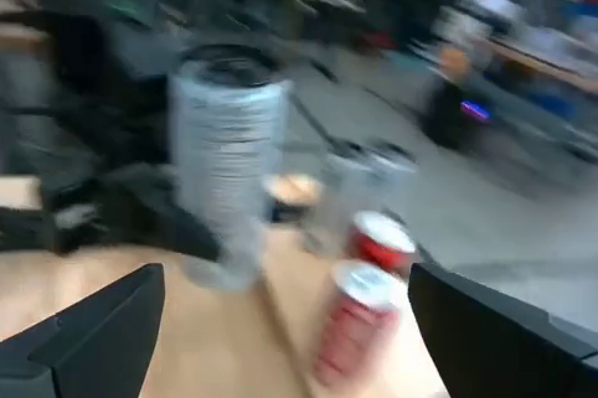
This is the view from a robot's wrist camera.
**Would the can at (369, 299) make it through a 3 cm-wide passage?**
Nope.

